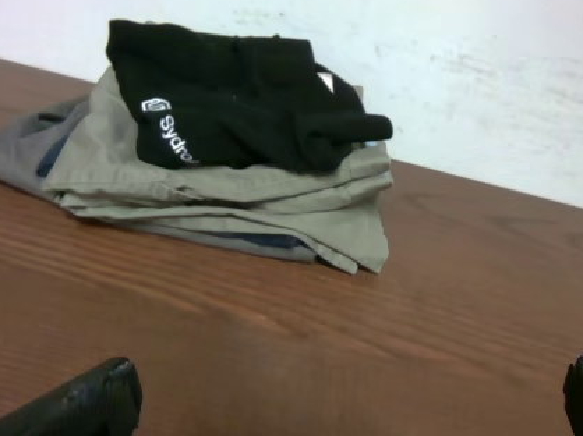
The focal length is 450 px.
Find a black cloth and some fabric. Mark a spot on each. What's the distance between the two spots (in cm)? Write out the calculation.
Black cloth: at (232, 102), depth ≈ 37.8 cm
Fabric: at (11, 155), depth ≈ 36.9 cm
Difference in the image plane ≈ 18.6 cm
Depth difference = 37.8 - 36.9 = 0.9 cm
Total distance = √(difference in the image plane² + depth difference²) = √(18.6² + 0.9²) = 18.6 cm
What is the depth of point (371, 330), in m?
0.347
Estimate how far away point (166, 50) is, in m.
0.401
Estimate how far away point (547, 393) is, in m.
0.334
